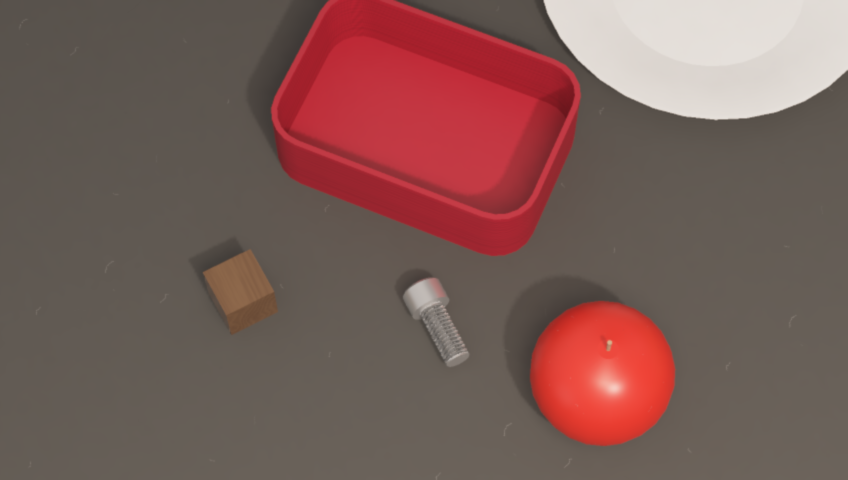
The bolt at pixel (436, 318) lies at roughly 1108 mm from the camera.
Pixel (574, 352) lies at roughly 1039 mm from the camera.
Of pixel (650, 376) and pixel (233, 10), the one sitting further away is pixel (233, 10).
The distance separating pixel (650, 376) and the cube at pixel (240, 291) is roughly 250 mm.
